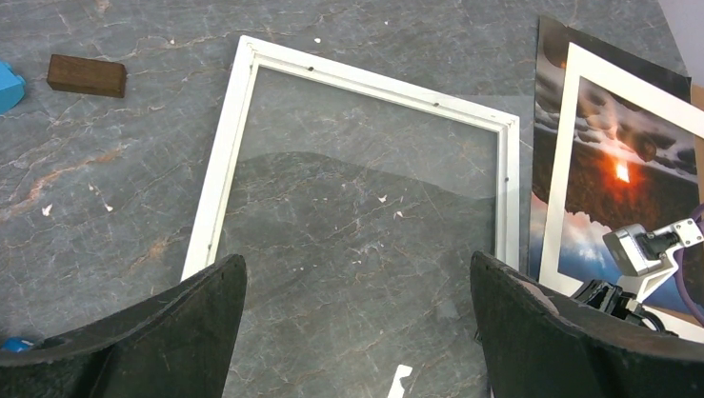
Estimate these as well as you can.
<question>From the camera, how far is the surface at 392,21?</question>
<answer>~52.7 cm.</answer>
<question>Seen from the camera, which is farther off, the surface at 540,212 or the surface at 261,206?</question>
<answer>The surface at 540,212.</answer>
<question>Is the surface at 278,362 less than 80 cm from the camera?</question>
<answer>Yes.</answer>
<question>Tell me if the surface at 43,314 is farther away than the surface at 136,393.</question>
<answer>Yes.</answer>
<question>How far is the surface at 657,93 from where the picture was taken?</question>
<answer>~63.7 cm.</answer>
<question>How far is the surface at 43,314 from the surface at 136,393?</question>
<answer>~34.5 cm.</answer>
